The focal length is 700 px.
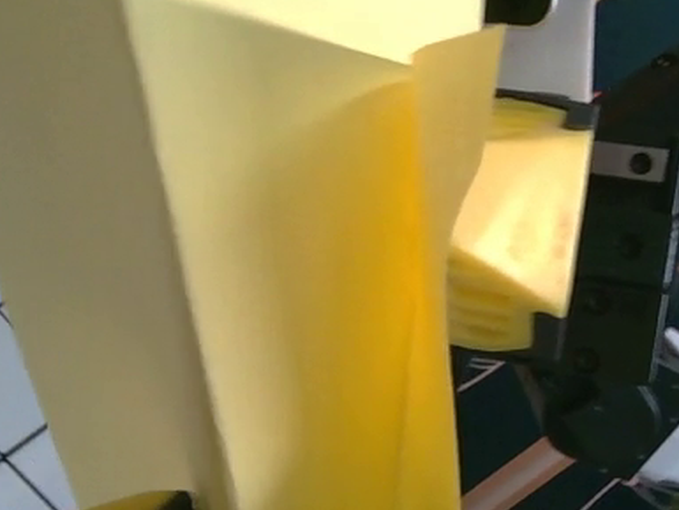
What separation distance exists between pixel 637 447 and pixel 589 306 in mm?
127

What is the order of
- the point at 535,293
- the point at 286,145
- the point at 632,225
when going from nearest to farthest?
1. the point at 286,145
2. the point at 535,293
3. the point at 632,225

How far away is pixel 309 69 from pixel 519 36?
11.5 cm

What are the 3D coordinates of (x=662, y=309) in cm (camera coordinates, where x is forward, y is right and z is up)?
(17.4, 8.5, -1.4)

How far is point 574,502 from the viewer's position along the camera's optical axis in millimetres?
720

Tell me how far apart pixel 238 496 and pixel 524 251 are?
0.215 ft

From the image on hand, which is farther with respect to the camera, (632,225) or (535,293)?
(632,225)

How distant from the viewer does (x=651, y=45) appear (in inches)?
24.45

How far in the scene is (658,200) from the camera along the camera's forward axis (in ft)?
0.604

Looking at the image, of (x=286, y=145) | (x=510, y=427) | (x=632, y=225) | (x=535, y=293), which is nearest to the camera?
(x=286, y=145)

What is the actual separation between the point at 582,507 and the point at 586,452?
509 mm

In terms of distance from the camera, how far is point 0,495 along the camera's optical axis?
47.3 cm

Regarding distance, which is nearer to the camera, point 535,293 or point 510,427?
point 535,293

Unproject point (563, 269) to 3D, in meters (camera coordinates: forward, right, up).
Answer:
(0.126, 0.042, -0.003)

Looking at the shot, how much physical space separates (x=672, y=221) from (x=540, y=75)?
5.4cm

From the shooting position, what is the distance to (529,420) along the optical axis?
709mm

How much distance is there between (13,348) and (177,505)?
539mm

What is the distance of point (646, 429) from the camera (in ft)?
0.888

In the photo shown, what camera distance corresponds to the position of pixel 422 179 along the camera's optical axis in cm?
10.6

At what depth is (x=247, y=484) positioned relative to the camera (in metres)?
0.086

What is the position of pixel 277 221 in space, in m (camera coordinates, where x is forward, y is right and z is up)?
(0.086, -0.007, 0.004)

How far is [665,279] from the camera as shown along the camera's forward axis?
0.574 feet
